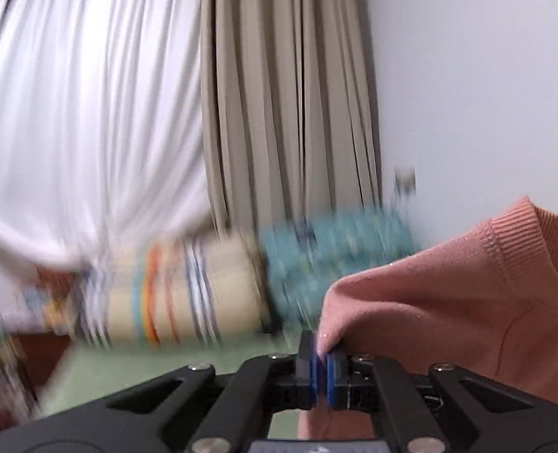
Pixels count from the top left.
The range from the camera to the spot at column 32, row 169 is 1.5m.
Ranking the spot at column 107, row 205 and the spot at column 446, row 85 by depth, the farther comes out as the spot at column 107, row 205.
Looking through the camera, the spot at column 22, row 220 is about 1.5m away.
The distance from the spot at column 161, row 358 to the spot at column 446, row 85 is 1.4m.
